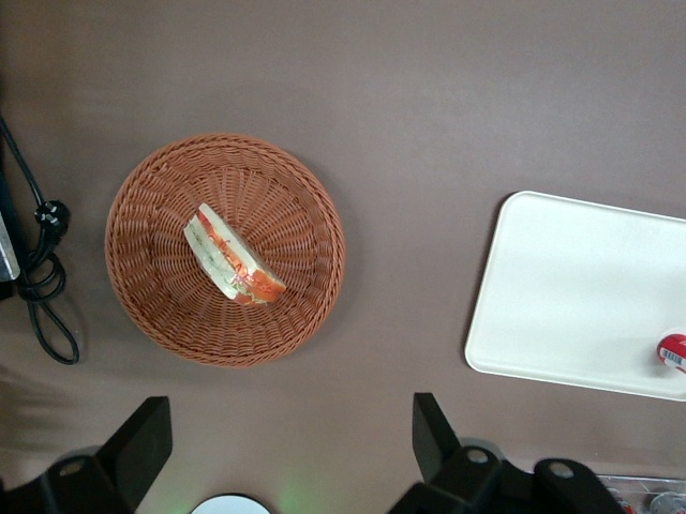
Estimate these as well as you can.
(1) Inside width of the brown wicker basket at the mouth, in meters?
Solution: 0.27
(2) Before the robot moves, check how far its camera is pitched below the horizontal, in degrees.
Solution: 77
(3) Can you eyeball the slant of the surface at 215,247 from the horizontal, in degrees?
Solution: 46
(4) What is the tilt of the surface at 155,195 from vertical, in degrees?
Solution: 33
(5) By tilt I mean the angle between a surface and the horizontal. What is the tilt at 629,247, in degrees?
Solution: 0
